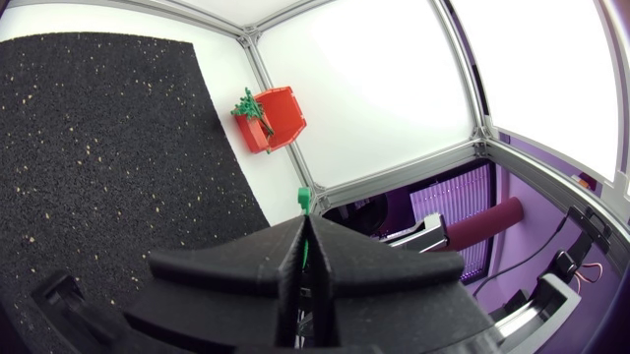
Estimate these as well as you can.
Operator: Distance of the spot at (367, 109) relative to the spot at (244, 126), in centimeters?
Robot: The distance is about 45.8 cm.
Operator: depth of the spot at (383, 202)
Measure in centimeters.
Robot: Approximately 114.7 cm.
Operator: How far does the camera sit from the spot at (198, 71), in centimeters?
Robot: Maybe 43.9 cm.
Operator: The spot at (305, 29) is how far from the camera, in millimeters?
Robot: The camera is 729 mm from the spot at (305, 29).
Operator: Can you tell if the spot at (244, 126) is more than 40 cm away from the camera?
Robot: yes
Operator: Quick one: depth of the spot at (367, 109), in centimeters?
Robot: It's about 78.2 cm away.
